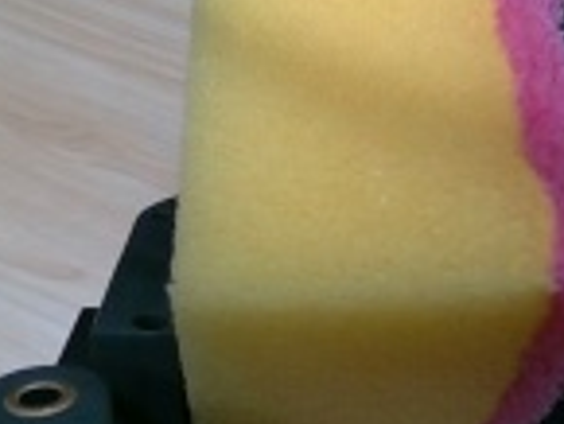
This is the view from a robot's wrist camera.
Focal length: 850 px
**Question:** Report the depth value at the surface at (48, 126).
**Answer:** About 14.0 in.

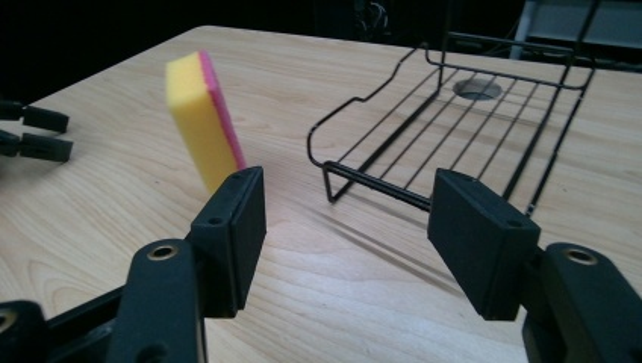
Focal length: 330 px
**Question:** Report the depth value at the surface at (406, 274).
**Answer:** About 8.0 in.

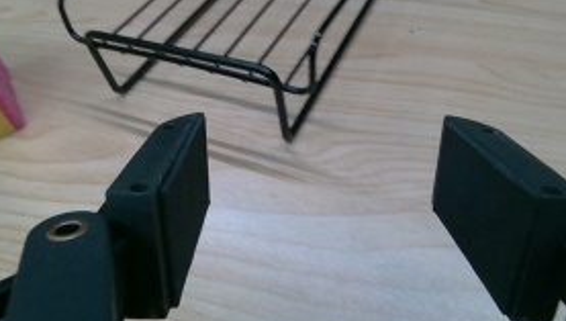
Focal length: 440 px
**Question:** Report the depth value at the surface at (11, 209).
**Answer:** About 8.2 in.

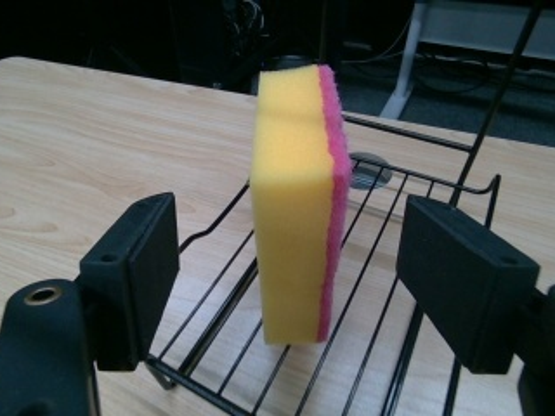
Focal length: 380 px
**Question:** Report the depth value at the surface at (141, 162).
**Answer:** About 13.6 in.

